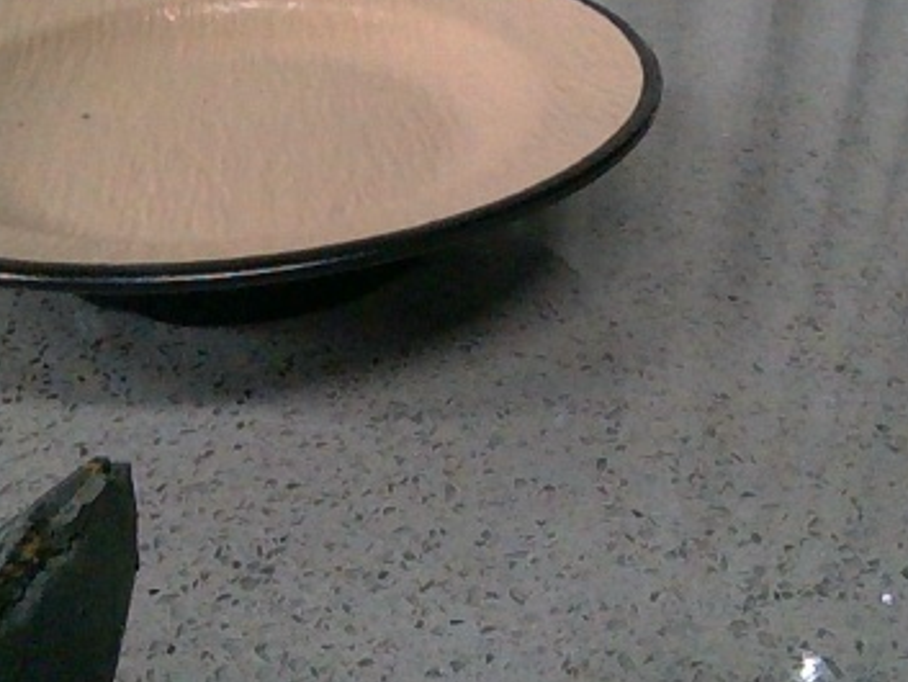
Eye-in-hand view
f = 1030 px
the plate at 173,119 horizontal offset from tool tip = 0.091m left
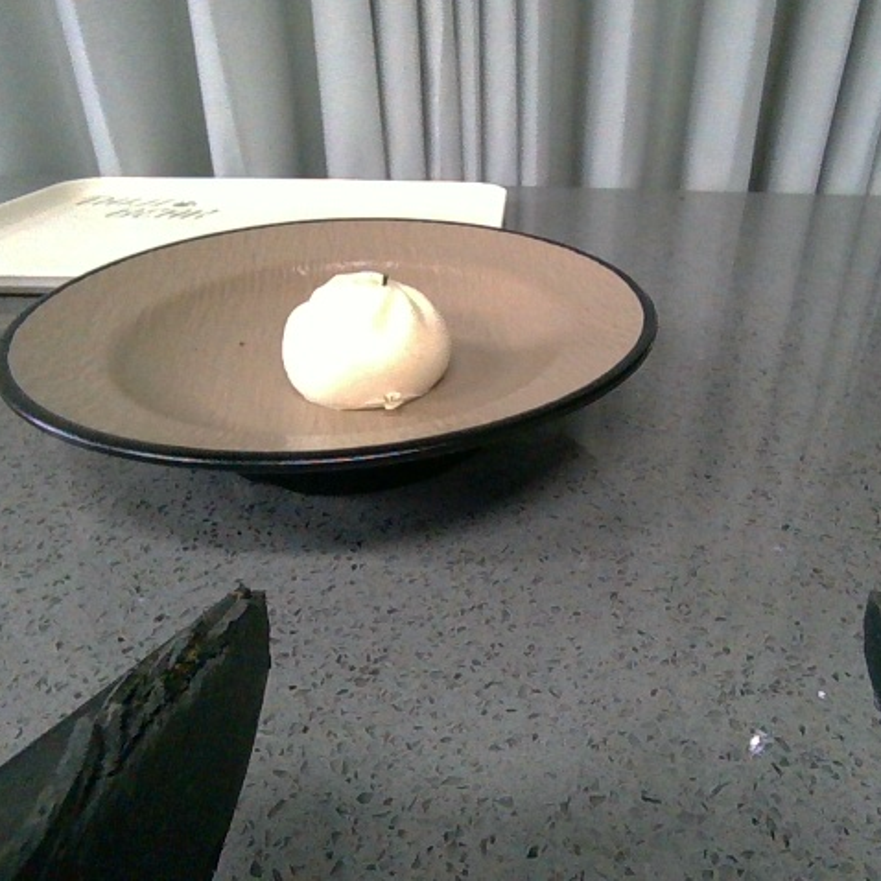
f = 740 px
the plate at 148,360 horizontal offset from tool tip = 0.135m left
